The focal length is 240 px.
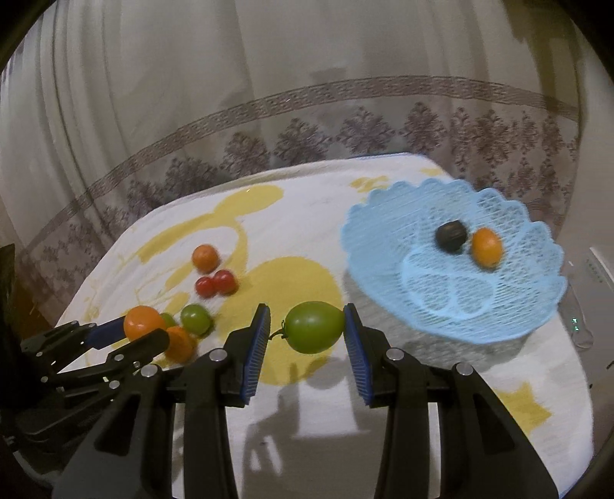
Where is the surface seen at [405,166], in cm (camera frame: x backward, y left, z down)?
(-39.4, -18.9, -16.1)

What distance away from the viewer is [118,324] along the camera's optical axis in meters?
0.15

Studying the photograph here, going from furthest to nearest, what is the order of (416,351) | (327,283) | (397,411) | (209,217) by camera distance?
(209,217) → (327,283) → (416,351) → (397,411)

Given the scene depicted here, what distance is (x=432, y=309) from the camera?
18.0 cm

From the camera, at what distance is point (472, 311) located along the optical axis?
16.5 centimetres

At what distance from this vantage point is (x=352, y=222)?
216 mm

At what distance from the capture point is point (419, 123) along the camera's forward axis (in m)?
0.48

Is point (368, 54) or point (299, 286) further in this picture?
point (368, 54)

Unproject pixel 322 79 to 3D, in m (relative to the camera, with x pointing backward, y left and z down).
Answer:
(-0.431, -0.042, -0.393)

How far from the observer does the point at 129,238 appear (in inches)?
18.75

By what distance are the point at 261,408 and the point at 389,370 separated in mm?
138

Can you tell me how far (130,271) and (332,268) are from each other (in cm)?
37.5

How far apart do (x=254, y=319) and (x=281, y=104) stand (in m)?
0.52

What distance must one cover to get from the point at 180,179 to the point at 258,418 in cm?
65.4

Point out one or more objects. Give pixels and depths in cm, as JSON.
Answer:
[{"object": "blue basket", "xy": [384, 246], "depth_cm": 23.3}, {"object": "small orange fruit", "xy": [486, 248], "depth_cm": 18.2}, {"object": "green tomato", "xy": [315, 332], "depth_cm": 10.9}, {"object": "dark fruit", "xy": [450, 237], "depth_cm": 21.4}]

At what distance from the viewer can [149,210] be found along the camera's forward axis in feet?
2.16

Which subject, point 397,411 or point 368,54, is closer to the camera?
point 397,411

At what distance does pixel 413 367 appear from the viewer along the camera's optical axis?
0.222 ft
